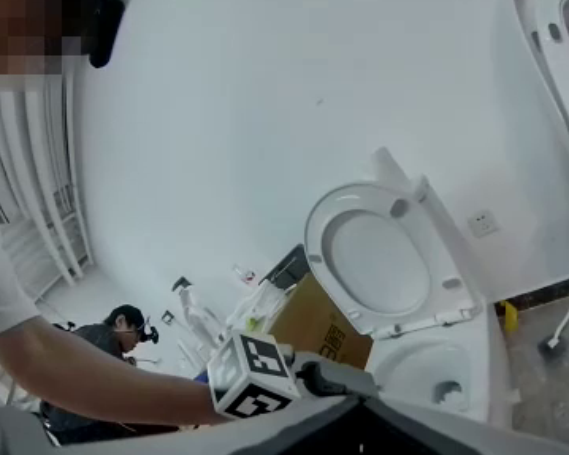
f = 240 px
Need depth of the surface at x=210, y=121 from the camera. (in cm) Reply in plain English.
Looks like 98.7 cm.
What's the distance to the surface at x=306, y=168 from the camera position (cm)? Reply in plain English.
Estimated at 85.0 cm.
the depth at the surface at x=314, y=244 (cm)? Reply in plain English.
60.8 cm.
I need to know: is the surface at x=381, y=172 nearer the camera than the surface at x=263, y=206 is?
yep
